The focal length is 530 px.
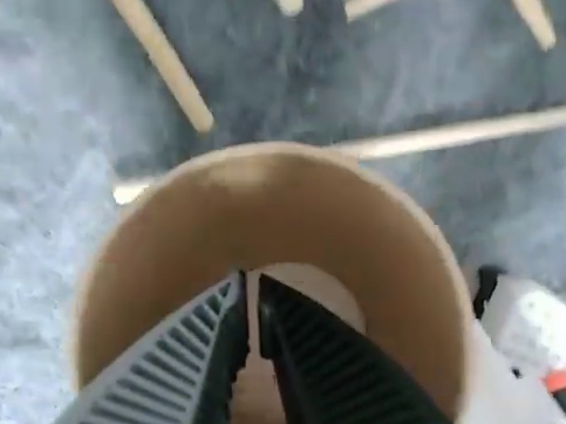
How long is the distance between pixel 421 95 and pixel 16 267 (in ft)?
0.424

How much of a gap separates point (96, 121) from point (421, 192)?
0.333 feet

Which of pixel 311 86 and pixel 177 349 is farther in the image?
pixel 311 86

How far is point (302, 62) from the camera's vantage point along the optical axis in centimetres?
14.1

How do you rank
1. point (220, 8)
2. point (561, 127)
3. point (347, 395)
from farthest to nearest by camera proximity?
point (561, 127) → point (220, 8) → point (347, 395)

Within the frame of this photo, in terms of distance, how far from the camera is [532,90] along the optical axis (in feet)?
0.521

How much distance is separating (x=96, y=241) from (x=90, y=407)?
79 mm

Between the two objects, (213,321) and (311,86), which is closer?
(213,321)

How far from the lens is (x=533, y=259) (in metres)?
0.204

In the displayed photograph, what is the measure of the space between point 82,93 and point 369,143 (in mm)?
80

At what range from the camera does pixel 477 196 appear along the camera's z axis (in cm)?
18.0

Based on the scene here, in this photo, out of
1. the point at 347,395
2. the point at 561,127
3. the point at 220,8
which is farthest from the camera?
the point at 561,127

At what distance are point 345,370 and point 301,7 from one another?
0.088 metres

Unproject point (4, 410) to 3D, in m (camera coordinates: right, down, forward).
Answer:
(-0.101, 0.072, 0.194)

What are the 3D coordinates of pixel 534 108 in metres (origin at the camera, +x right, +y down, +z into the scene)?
(0.078, -0.032, 0.163)

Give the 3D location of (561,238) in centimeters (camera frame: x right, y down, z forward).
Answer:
(10.7, 1.0, 20.0)

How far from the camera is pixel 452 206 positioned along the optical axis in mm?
180

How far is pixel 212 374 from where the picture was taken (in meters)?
0.099

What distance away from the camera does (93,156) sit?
0.144 meters

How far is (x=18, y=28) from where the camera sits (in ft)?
0.411

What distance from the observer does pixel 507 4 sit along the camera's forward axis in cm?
14.1

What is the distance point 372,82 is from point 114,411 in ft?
0.348

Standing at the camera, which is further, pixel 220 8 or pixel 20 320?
pixel 20 320
